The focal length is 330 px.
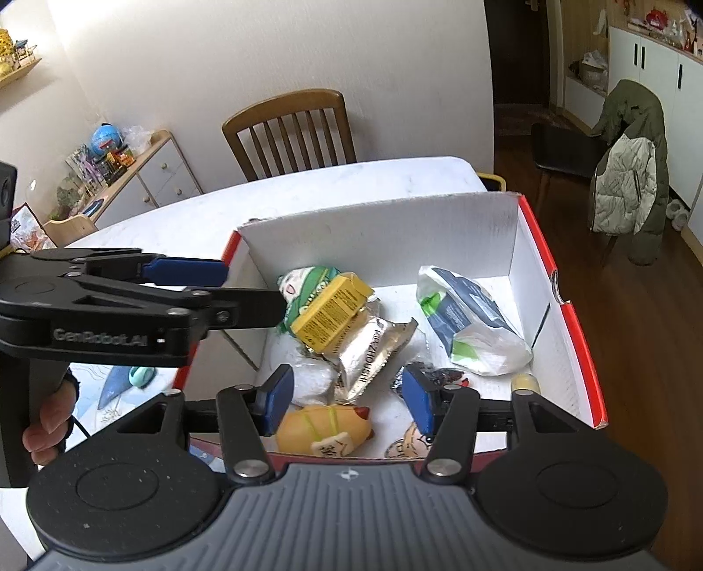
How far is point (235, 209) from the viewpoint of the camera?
55.8cm

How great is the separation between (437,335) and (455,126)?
110.5cm

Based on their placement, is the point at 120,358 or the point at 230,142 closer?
the point at 120,358

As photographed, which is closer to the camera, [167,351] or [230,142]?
[167,351]

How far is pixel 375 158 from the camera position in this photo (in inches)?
48.80

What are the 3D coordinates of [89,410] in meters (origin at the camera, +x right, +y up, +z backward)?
(-0.370, -0.166, -0.341)

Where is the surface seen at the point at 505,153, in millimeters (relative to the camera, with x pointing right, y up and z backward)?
(1045, 932, -1876)

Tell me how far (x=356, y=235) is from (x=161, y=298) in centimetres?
22.7

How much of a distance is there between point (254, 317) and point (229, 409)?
6.9cm

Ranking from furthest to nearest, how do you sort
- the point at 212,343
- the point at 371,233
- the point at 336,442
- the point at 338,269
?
1. the point at 338,269
2. the point at 371,233
3. the point at 212,343
4. the point at 336,442

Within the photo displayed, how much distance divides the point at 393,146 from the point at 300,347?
3.587ft

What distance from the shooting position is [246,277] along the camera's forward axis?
1.070 feet

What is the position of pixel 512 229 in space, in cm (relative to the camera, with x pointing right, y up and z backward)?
(15.7, 6.2, -28.2)

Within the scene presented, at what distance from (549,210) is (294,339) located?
1.627m

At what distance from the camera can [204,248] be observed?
1.649 feet

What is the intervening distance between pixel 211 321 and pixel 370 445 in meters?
0.188

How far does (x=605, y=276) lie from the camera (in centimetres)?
111.9

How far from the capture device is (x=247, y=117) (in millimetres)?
994

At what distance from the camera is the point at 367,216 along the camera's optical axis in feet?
0.974

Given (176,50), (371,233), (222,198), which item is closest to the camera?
(371,233)

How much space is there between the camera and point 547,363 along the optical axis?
218 millimetres

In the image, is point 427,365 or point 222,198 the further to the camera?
point 222,198

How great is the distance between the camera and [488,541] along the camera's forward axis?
36 millimetres
